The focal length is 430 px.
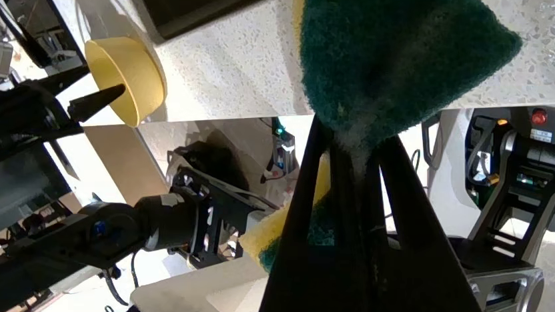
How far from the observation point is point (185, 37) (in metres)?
0.452

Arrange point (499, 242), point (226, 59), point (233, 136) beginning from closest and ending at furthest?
1. point (226, 59)
2. point (499, 242)
3. point (233, 136)

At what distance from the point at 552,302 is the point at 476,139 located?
549 mm

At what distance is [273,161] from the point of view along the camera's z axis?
2.243 metres

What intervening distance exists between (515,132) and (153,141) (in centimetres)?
310.3

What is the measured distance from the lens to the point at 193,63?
1.547ft

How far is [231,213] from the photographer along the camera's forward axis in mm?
666

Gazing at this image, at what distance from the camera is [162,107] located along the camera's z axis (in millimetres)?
602

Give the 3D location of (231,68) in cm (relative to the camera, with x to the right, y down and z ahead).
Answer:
(-4.5, -8.6, 41.9)

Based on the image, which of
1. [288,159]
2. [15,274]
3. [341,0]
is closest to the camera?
[341,0]

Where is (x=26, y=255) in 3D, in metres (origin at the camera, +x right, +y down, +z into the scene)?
(-0.293, 0.115, 0.529)

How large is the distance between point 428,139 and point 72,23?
0.848 metres

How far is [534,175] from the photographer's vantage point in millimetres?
917

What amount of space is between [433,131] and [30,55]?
0.961 meters

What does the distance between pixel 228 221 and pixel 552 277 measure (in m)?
0.972

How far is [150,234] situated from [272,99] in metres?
0.364

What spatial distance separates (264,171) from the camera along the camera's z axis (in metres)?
2.332

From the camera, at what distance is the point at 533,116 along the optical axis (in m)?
0.842

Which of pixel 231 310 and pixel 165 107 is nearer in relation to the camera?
pixel 231 310

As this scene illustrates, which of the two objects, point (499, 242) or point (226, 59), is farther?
point (499, 242)

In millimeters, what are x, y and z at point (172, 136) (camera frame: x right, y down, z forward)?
(-776, -150, 3257)

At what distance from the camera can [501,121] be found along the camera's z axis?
94.7 centimetres

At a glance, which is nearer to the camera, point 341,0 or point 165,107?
point 341,0
